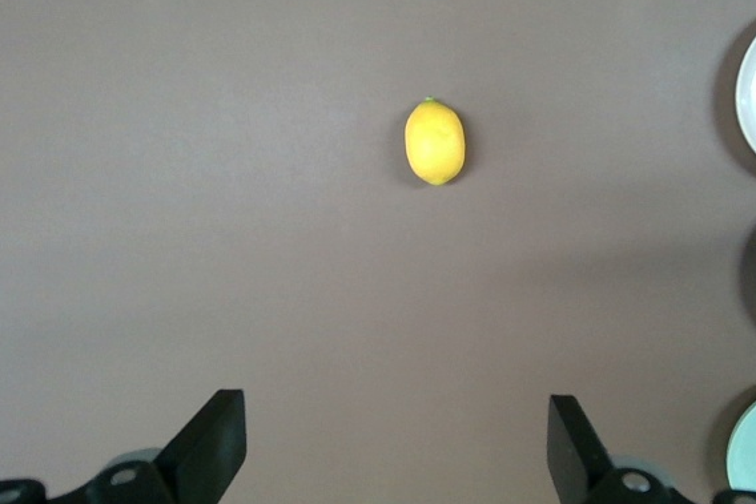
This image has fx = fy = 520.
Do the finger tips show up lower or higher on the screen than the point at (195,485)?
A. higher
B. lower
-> A.
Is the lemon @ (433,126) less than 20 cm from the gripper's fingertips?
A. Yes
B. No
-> B.
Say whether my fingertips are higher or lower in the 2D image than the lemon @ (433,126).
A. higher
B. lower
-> B.
